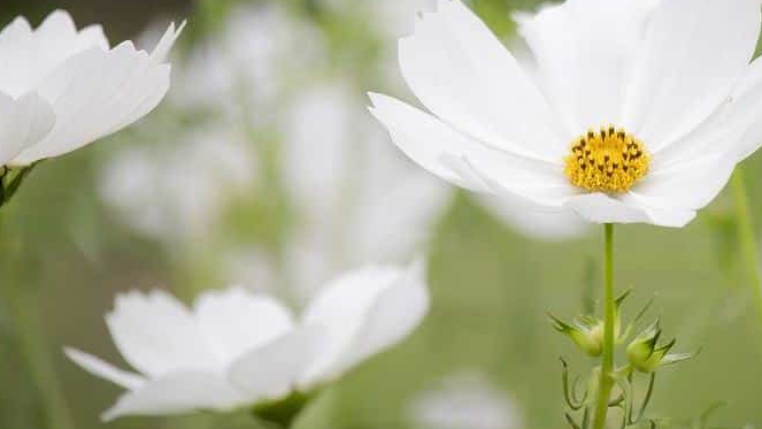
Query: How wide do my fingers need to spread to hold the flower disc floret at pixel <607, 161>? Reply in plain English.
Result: About 0.014 meters, judging by the image.
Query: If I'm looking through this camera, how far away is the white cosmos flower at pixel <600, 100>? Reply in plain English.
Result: 0.371 meters.
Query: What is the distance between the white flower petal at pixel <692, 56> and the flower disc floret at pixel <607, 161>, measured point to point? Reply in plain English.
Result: The distance is about 0.023 meters.
